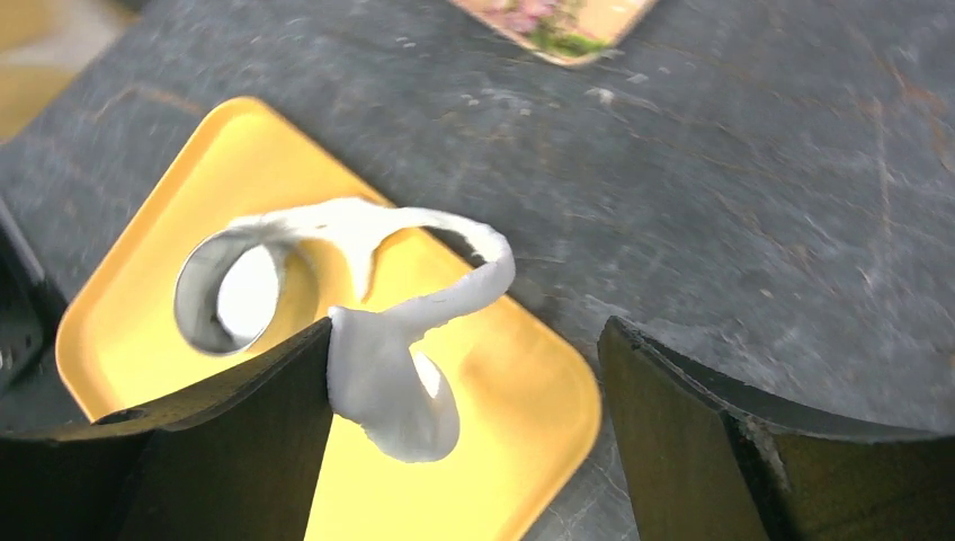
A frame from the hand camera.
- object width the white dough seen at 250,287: 4cm
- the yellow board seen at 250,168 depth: 31cm
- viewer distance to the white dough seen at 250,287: 28cm
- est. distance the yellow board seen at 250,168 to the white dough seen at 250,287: 8cm
